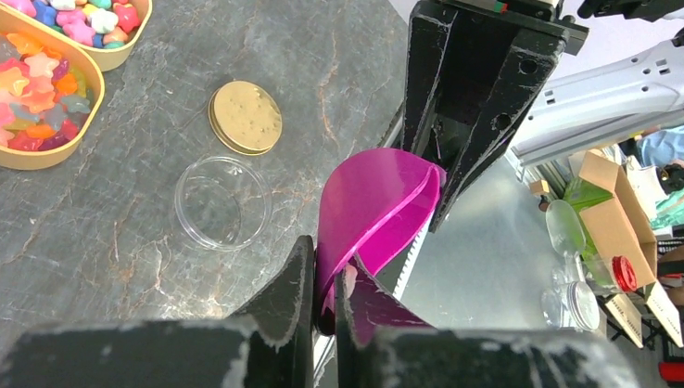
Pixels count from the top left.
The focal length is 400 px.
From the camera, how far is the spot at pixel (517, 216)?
Along the camera's viewing axis, the spot at pixel (517, 216) is 0.779 m out.

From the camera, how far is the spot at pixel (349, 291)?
Along the camera's viewing axis, the spot at pixel (349, 291) is 0.090 m out.

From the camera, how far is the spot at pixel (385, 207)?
Along the camera's viewing axis, the spot at pixel (385, 207) is 0.122 m out.

